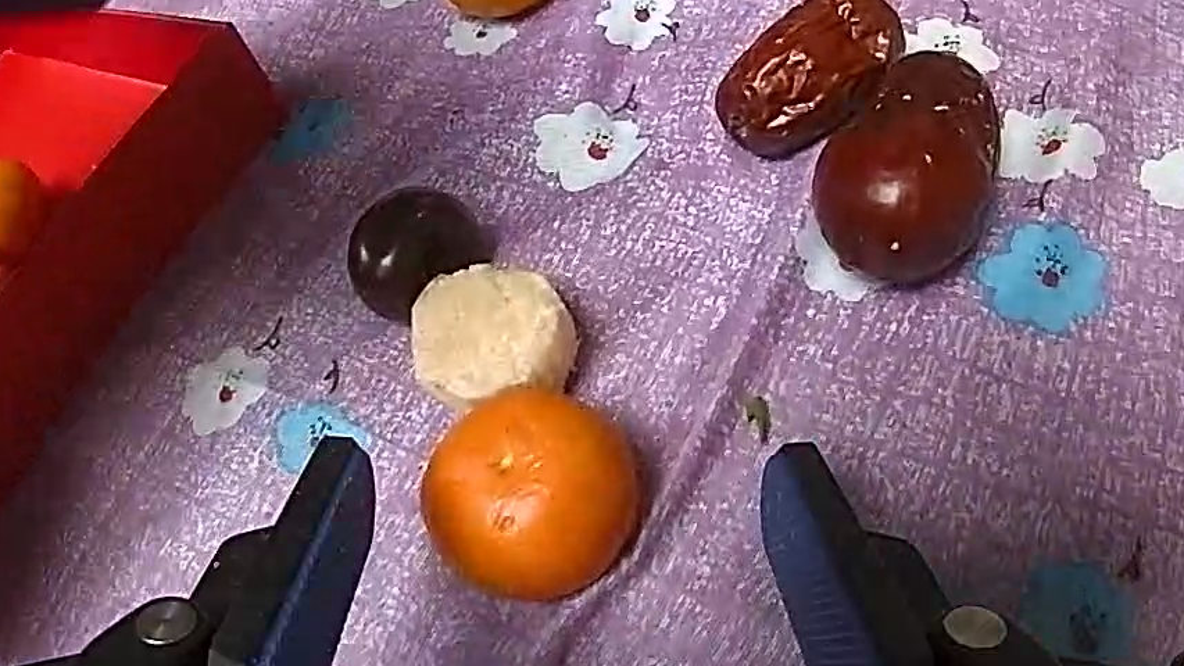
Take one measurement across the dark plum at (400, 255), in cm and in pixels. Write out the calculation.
Actual size ~ 2.9 cm
Opposite edges: (352, 291), (466, 207)
Apparent size = sqrt((466 - 352)**2 + (291 - 207)**2) = 142 px
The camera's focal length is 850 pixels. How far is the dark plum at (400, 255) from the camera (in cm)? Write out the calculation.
Depth = focal length * actual size / apparent size = 850 * 2.9 / 142 = 17.4 cm
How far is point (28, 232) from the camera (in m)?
0.225
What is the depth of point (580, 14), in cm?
22.2
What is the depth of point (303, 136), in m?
0.225
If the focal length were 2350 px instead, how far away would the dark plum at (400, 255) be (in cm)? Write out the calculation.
Depth = focal length * actual size / apparent size = 2350 * 2.9 / 142 = 48.0 cm
